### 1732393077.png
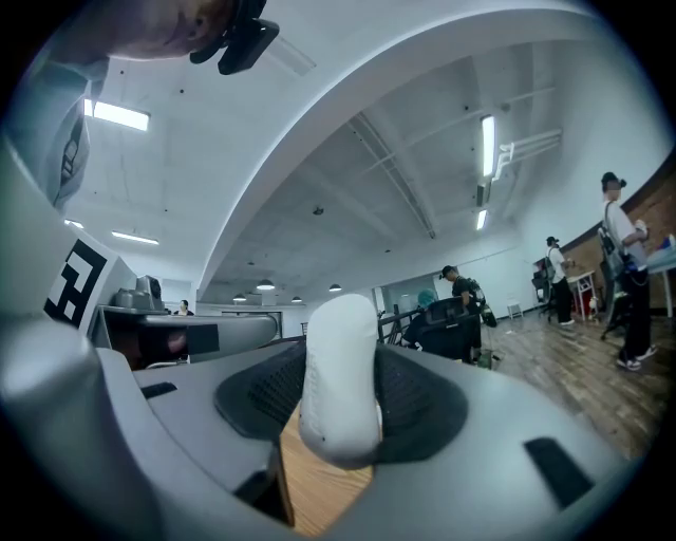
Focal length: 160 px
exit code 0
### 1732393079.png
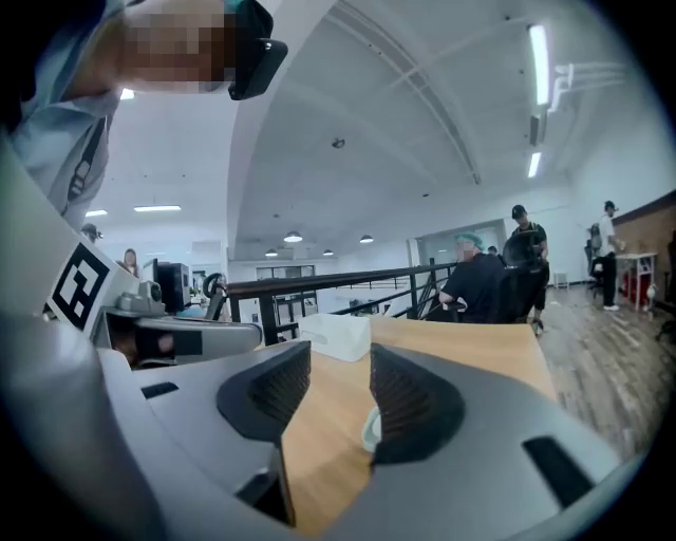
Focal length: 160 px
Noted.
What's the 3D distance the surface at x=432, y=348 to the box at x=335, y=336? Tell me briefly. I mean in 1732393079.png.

The surface at x=432, y=348 and the box at x=335, y=336 are 28.3 cm apart.

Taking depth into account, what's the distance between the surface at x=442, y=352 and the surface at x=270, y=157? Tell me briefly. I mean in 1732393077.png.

The straight-line distance between the surface at x=442, y=352 and the surface at x=270, y=157 is 168.1 cm.

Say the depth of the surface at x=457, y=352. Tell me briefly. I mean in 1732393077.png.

From the lens, the surface at x=457, y=352 is about 100.7 cm away.

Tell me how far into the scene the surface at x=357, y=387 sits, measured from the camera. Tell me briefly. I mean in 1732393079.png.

Seen from the camera, the surface at x=357, y=387 lies at a depth of 29.5 cm.

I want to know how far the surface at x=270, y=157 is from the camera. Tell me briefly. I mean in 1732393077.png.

The camera is separated from the surface at x=270, y=157 by 64.0 cm.

